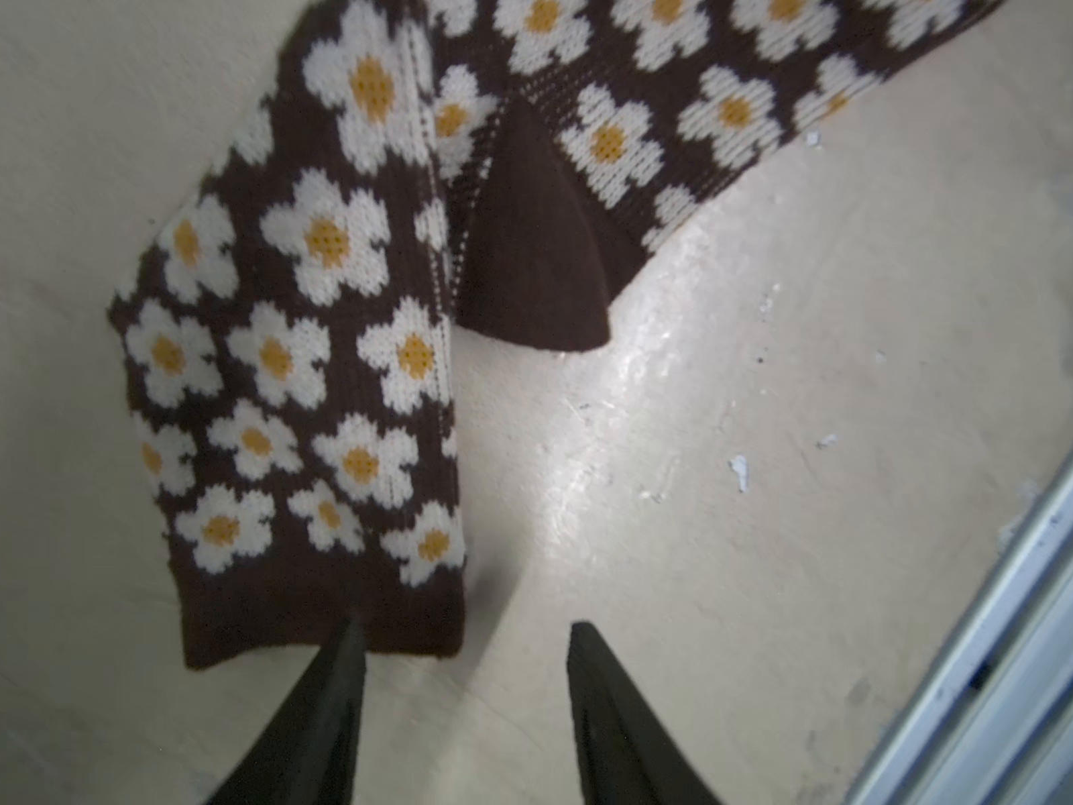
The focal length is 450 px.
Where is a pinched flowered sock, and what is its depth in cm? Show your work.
Pixel: (507, 141)
Opposite edges: (277, 70), (603, 342)
Size in the image = sqrt((603 - 277)^2 + (342 - 70)^2) = 425 px
Actual size: about 8.0 cm
Depth = focal length * actual size / size in the image = 450 * 8.0 / 425 = 8.5 cm
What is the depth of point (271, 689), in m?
0.120
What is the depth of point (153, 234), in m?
0.098
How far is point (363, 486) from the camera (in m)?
0.100
